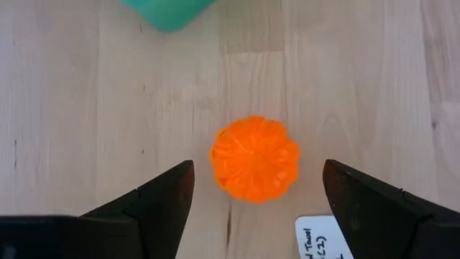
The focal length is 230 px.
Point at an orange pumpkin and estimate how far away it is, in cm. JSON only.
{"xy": [254, 153], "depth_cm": 12.7}
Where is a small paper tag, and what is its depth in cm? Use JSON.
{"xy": [321, 242], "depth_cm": 13.6}
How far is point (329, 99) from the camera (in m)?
0.154
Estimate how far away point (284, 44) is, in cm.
16.9
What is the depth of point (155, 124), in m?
0.167
